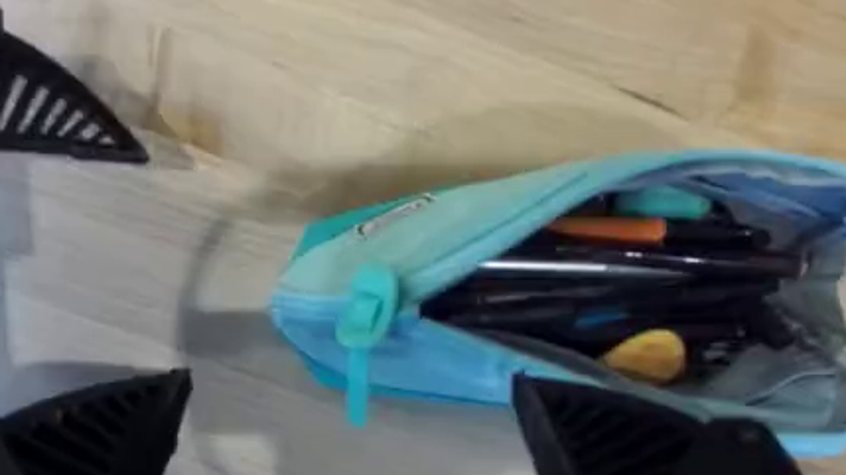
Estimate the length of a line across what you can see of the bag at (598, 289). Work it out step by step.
Actual span ~ 22.2 cm
Endpoints: (289, 266), (840, 308)
Span in the image = sqrt((840 - 289)**2 + (308 - 266)**2) = 553 px
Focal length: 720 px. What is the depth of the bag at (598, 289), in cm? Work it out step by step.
Distance from the camera = focal length * actual span / span in the image = 720 * 22.2 / 553 = 28.9 cm
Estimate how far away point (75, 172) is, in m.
0.332
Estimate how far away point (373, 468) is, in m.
0.350
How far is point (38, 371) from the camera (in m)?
0.344
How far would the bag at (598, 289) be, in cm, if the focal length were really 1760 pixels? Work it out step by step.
Distance from the camera = focal length * actual span / span in the image = 1760 * 22.2 / 553 = 70.7 cm
